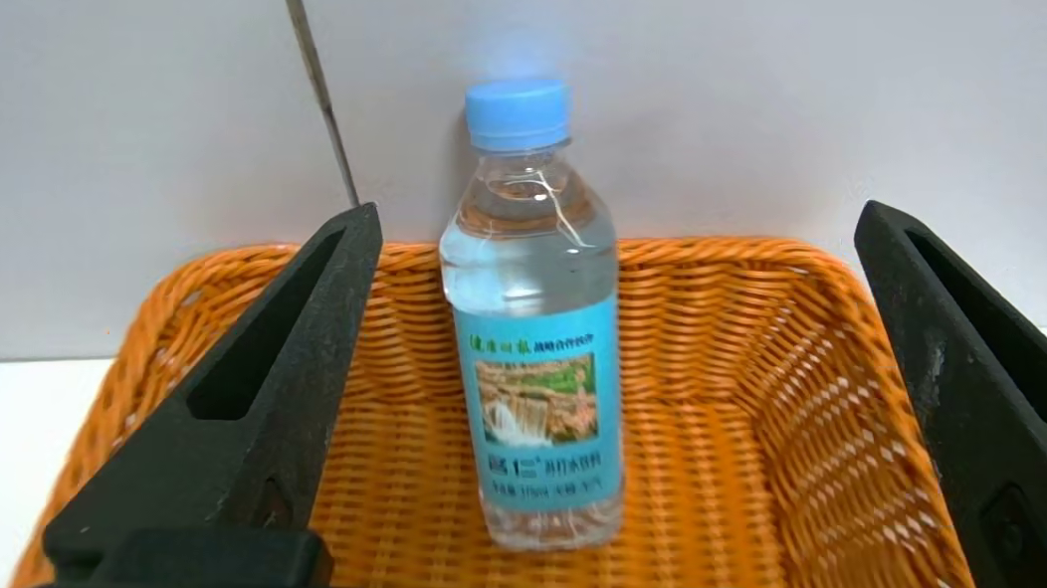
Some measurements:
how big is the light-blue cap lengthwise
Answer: The longest side of the light-blue cap is approximately 1.4 inches.
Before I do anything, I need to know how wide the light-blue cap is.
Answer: A gripper closing on the light-blue cap needs an opening of about 1.0 inches.
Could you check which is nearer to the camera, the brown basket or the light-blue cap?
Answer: Out of the brown basket and the light-blue cap, closest to the camera is the light-blue cap.
